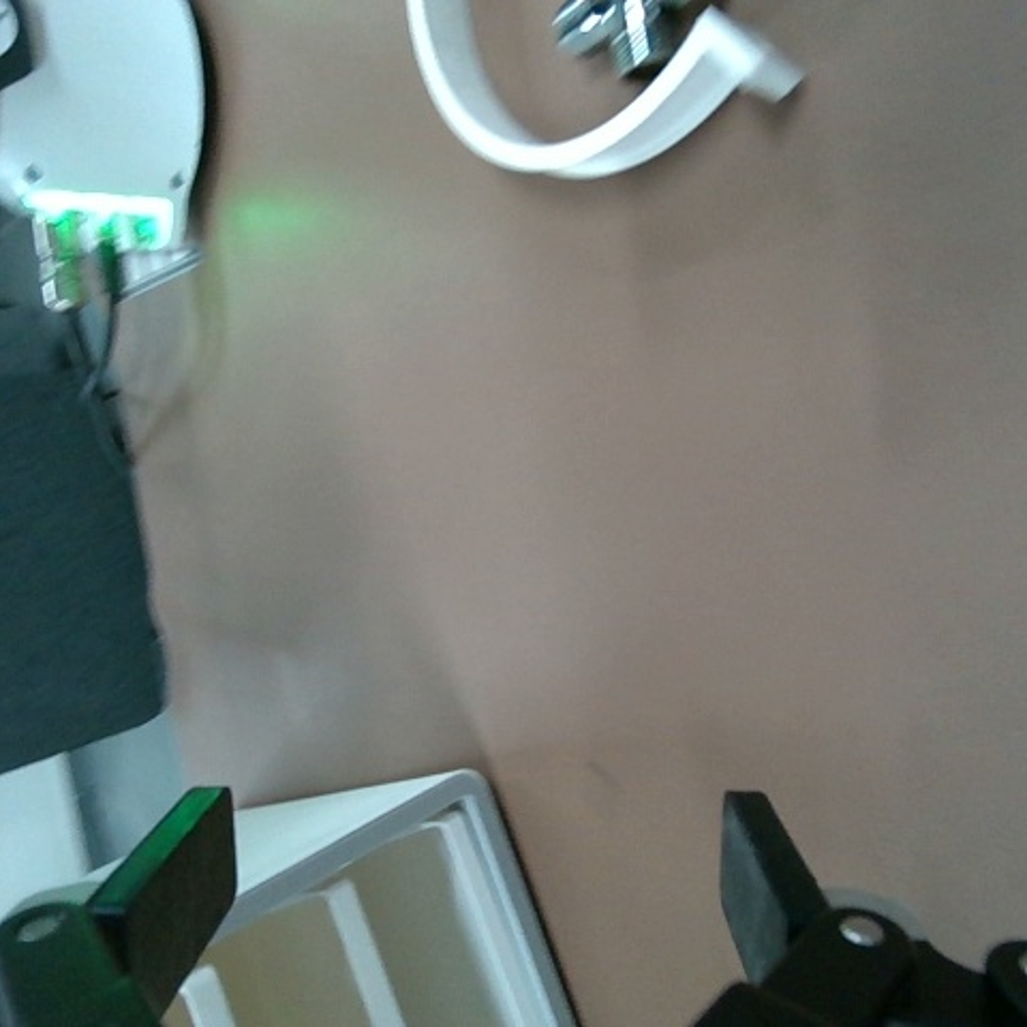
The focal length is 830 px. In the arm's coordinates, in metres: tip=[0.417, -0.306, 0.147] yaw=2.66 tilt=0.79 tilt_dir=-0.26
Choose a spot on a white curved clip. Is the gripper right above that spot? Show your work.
White curved clip: pixel (722, 58)
Going straight down, the gripper lands at: (831, 624)
Error right in the picture ~ -0.033 m
Error up in the picture ~ 0.170 m
Picture right, in the arm's axes = (cos(yaw), sin(yaw)) = (cos(2.66), sin(2.66)) = (-0.886, 0.463)
Picture up, in the arm's axes = (-sin(yaw), cos(yaw)) = (-0.463, -0.886)
Move = error right * picture right + error up * picture up = -0.033 * (-0.886, 0.463) + 0.170 * (-0.463, -0.886) = (-0.049, -0.166) m
Goal = tip + move = (0.417, -0.306) + (-0.049, -0.166) = (0.368, -0.472) m
Distance to move = sqrt((-0.049)**2 + (-0.166)**2) = 0.173 m
Lined up (within 0.02 m)? 0.173 >= 0.02, so no
